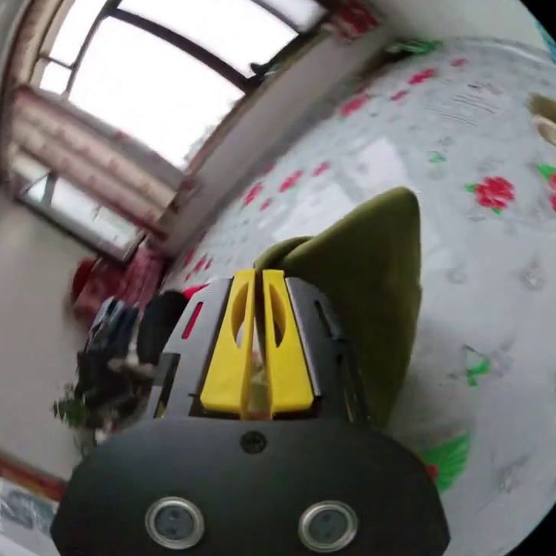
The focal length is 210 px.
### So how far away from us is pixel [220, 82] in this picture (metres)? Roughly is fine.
1.30

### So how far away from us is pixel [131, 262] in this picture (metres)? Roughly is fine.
1.90

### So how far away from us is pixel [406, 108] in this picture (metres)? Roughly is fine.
0.60

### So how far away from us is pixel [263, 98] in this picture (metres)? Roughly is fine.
1.23

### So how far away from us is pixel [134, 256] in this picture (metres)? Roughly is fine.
1.96

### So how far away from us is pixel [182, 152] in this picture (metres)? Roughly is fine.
1.68

